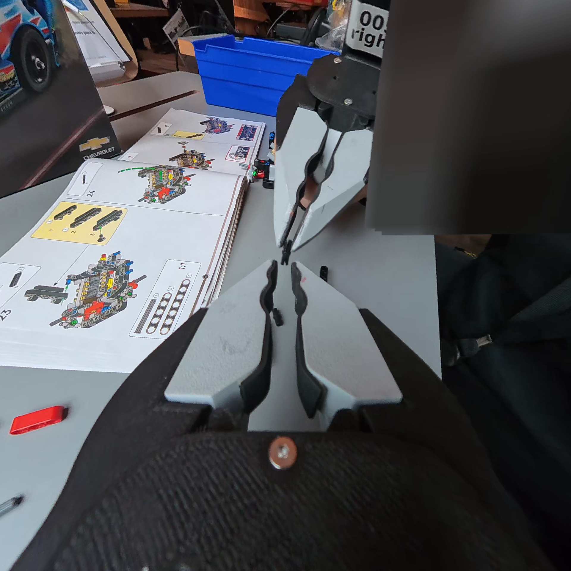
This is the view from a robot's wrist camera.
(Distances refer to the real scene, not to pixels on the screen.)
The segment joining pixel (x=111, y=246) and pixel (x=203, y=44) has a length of 53.8 cm.
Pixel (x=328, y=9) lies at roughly 77.4 cm from the camera.
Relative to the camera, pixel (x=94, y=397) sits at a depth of 15.5 cm.
